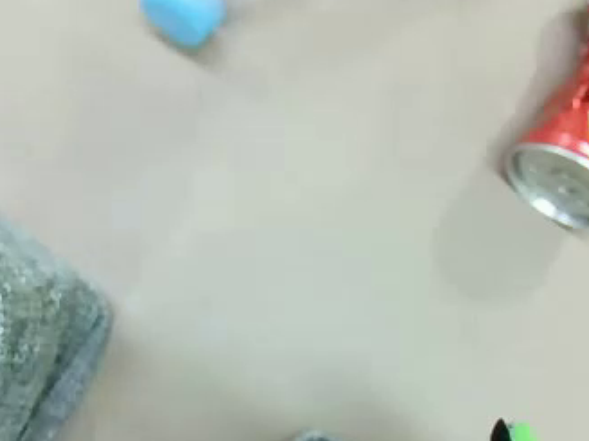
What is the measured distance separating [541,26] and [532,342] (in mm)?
151

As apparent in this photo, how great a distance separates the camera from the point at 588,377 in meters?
0.263

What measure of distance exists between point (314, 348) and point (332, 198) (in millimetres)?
60

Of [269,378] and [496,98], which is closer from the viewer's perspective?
[269,378]

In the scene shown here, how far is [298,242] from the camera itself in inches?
10.15

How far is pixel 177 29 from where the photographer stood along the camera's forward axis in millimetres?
248

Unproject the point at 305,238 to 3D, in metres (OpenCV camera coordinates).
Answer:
(0.004, 0.007, 0.258)

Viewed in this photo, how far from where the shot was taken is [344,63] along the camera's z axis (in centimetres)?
27.6

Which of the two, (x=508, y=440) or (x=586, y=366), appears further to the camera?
(x=586, y=366)

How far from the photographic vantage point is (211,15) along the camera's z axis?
242 millimetres

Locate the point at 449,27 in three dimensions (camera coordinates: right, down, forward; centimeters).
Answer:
(7.0, -8.9, 28.7)

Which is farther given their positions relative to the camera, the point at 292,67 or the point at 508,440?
the point at 292,67

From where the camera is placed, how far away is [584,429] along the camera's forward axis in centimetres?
25.9

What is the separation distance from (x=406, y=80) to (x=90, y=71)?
133mm

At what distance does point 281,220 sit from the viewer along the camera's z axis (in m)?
0.259

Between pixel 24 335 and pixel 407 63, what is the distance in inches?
7.79

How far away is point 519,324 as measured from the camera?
26.4 centimetres

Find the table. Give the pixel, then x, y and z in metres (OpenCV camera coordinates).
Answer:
(303, 252), at (0.004, 0.013, 0.257)
